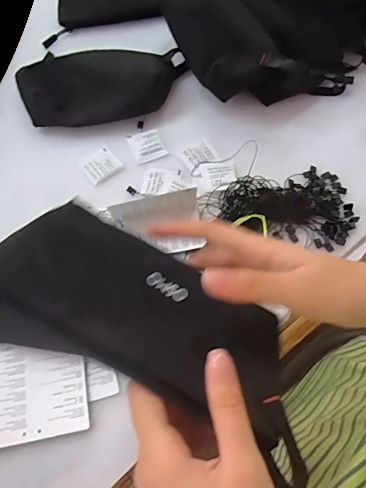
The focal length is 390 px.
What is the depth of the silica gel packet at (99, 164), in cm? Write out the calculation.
Edge pixels: (86, 175), (115, 156)
Real size ~ 4.1 cm
Size in pixels = sqrt((115 - 86)**2 + (175 - 156)**2) = 35 px
Depth = focal length * real size / size in pixels = 390 * 4.1 / 35 = 45.7 cm
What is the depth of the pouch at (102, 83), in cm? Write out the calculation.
Edge pixels: (15, 76), (188, 69)
Real size ~ 21.1 cm
Size in pixels = sqrt((188 - 15)**2 + (76 - 69)**2) = 173 px
Depth = focal length * real size / size in pixels = 390 * 21.1 / 173 = 47.6 cm
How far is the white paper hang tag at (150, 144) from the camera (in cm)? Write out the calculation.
Edge pixels: (131, 153), (162, 141)
Real size ~ 3.9 cm
Size in pixels = sqrt((162 - 131)**2 + (153 - 141)**2) = 33 px
Depth = focal length * real size / size in pixels = 390 * 3.9 / 33 = 46.1 cm
